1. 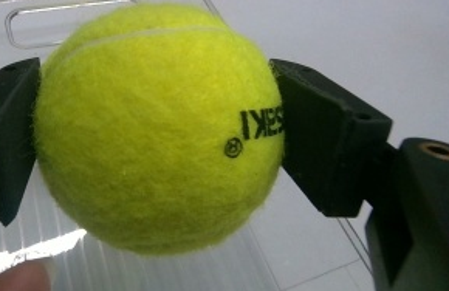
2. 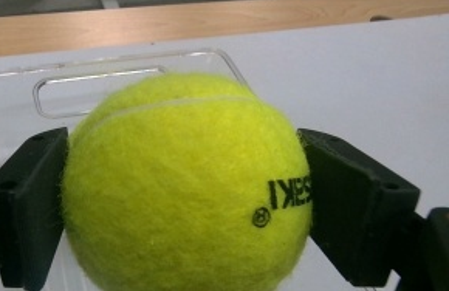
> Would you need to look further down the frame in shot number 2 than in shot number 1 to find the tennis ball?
yes
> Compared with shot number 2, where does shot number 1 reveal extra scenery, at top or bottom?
bottom
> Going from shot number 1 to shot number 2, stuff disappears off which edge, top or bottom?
bottom
